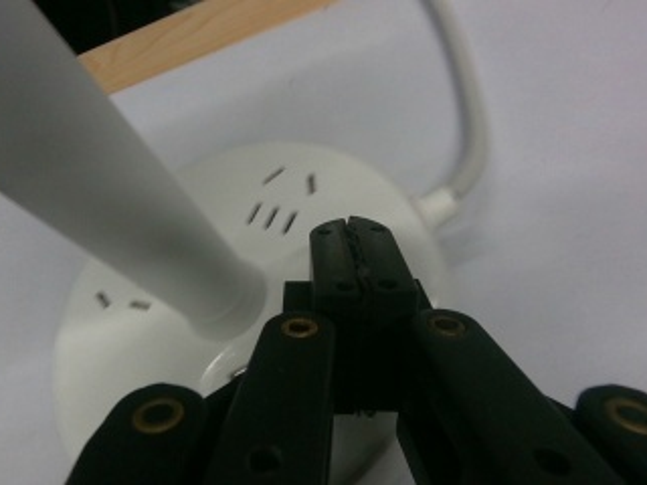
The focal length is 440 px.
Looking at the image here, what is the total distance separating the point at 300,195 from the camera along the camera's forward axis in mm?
135

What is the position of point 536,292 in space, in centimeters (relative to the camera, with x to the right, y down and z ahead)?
(6.3, 1.5, 13.2)

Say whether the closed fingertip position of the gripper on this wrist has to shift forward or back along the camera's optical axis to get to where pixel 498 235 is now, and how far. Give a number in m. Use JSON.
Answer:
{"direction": "forward", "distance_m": 0.030}

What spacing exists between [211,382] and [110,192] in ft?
0.20

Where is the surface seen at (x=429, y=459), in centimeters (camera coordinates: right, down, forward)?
(1.6, 3.3, 6.8)

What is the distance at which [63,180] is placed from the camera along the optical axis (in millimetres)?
67

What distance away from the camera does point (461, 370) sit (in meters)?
0.06

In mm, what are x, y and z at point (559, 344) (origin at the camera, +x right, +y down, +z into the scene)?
(65, 28, 124)

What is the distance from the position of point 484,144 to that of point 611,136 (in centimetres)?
4.0

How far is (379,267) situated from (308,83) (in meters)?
0.14

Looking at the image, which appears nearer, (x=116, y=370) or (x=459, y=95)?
(x=116, y=370)

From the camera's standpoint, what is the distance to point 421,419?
0.07 metres

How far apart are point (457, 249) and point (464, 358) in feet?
0.27

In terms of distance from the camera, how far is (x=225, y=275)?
10.7cm

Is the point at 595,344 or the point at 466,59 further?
the point at 466,59

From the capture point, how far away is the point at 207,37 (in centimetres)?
27.7

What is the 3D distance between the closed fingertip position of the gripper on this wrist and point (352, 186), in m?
0.03

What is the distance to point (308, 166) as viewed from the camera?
0.14 m

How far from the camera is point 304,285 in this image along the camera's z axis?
9.2cm

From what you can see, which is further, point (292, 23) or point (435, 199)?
point (292, 23)

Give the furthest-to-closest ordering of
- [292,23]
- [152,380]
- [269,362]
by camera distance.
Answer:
[292,23], [152,380], [269,362]

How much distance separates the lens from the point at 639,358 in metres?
0.12

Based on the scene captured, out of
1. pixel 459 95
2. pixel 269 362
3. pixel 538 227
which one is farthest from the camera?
pixel 459 95

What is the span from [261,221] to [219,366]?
4.5cm

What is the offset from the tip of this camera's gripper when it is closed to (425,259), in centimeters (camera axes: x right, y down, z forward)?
(2.1, -0.3, 0.1)

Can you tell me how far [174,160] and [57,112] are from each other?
0.14 m

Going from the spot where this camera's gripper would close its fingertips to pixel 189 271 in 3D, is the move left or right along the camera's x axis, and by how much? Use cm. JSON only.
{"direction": "left", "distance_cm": 3.5}
